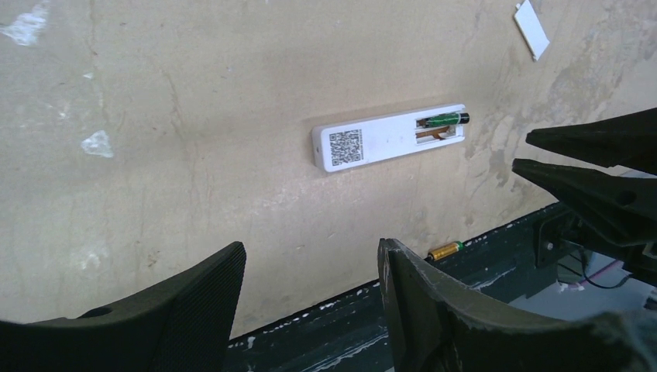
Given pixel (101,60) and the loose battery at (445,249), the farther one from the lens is the loose battery at (445,249).
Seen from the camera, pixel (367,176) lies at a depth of 0.30 m.
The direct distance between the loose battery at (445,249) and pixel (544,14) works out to 0.27 m.
